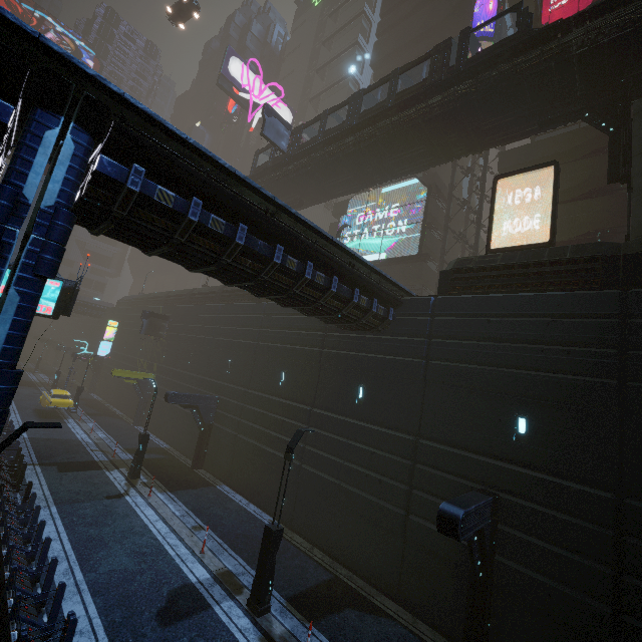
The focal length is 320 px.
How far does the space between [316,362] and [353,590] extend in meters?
9.70

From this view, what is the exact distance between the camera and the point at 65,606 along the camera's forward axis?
29.7 feet

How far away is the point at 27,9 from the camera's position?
234 ft

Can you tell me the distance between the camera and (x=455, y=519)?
8086mm

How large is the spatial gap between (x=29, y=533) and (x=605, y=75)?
29.8 meters

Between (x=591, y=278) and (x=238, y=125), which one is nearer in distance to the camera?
(x=591, y=278)

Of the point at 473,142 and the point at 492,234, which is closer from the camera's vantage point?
the point at 492,234

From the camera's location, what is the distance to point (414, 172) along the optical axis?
23.1 m

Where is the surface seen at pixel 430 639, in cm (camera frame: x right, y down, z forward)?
(358, 1037, 1045)

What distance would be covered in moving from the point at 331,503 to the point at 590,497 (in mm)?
9849

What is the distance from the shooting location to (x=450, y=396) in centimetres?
1262

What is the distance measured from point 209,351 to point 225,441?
7.76 m

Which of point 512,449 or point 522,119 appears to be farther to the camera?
point 522,119

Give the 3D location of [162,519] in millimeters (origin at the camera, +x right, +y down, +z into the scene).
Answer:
(-7275, 9065, 14688)

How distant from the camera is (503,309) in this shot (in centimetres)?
1197

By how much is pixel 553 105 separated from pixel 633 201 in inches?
281

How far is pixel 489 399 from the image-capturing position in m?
11.7

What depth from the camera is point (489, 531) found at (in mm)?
9773

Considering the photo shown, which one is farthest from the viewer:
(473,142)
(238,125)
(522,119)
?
(238,125)

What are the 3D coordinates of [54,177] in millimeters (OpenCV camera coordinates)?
(-4868, -2631, 5867)

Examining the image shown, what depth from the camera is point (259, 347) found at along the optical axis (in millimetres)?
21281

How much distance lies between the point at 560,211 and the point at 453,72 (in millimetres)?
11472

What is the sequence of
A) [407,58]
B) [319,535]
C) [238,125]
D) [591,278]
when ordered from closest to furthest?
[591,278], [319,535], [407,58], [238,125]
